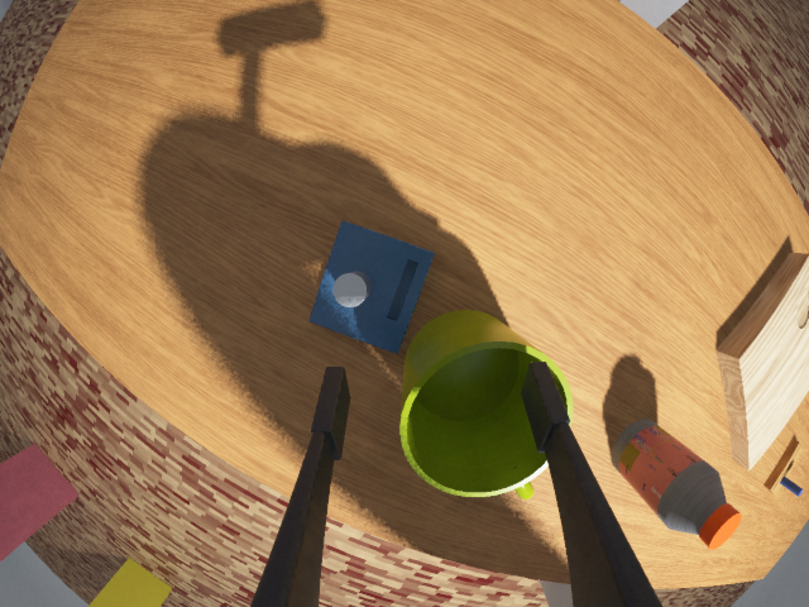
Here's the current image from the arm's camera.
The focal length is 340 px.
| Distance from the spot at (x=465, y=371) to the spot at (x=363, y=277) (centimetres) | 9.4 |
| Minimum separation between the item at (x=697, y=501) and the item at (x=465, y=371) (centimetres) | 9.9 |
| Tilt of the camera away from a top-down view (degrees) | 8 |
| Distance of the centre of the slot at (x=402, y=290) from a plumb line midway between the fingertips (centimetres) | 3.2 |
